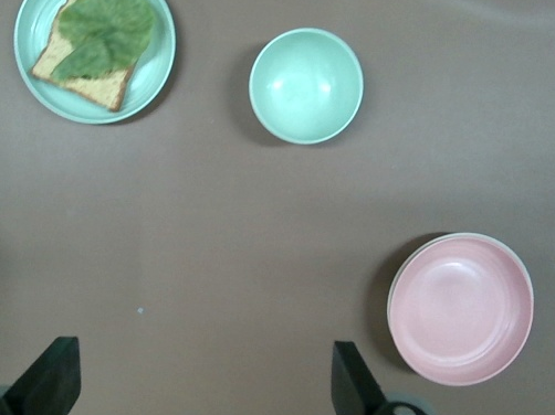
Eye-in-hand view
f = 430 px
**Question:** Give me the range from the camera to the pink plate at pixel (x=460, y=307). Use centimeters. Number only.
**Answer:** 57.0

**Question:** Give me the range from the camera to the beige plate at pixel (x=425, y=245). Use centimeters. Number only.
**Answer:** 55.2

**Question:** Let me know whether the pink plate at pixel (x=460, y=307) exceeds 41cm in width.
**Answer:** no

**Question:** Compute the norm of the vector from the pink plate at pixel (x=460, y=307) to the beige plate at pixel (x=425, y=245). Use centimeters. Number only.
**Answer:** 10.3

